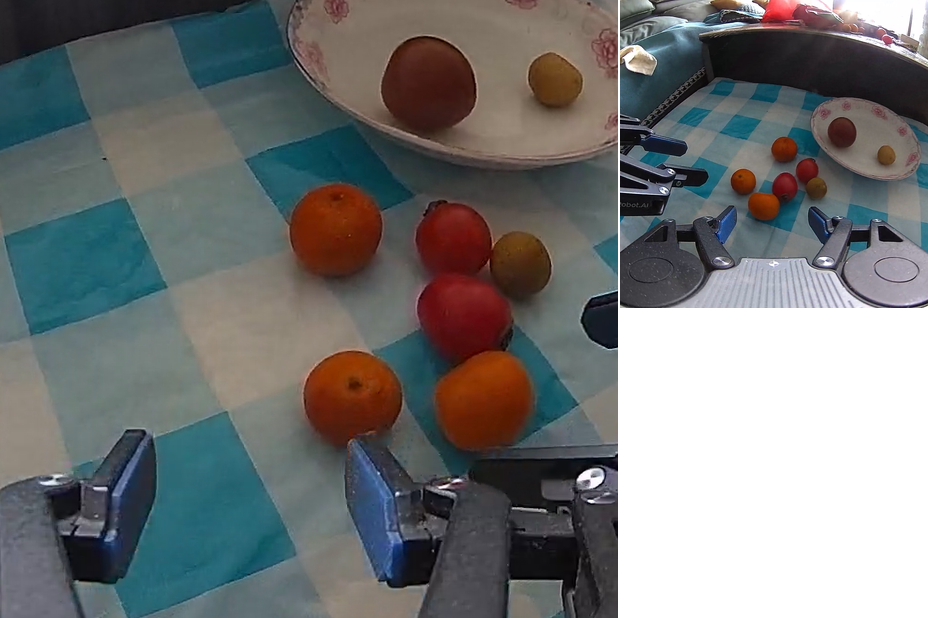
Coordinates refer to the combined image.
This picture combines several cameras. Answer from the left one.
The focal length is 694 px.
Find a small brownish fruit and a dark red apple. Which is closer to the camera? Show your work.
Small brownish fruit: at (521, 265), depth ≈ 24.1 cm
Dark red apple: at (427, 84), depth ≈ 27.7 cm
Compare the depths: 24.1 < 27.7
Closer to the camera: small brownish fruit
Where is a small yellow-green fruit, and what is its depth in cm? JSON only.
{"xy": [553, 79], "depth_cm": 29.8}
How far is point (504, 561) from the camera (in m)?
0.080
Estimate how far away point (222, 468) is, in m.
0.217
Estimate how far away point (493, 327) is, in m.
0.221
